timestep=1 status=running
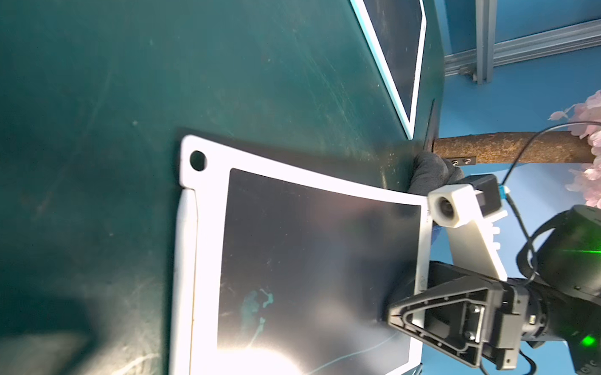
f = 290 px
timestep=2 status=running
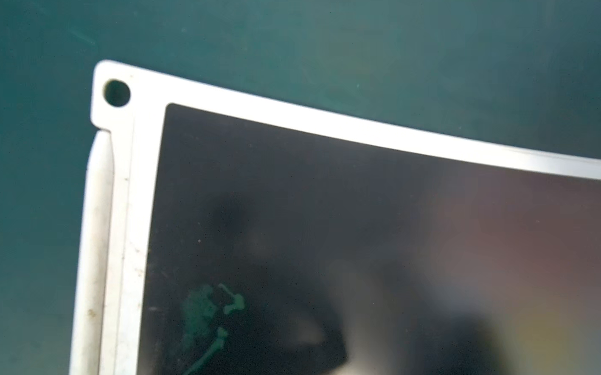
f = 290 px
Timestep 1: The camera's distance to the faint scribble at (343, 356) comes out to 0.21 metres.
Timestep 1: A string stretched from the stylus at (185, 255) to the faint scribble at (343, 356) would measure 0.16 metres.
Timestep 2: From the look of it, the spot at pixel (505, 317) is 0.12 metres from the camera.
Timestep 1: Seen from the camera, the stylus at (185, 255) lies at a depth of 0.11 metres.
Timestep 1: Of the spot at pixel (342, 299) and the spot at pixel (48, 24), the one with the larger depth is the spot at pixel (342, 299).
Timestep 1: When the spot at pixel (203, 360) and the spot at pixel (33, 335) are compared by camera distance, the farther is the spot at pixel (203, 360).
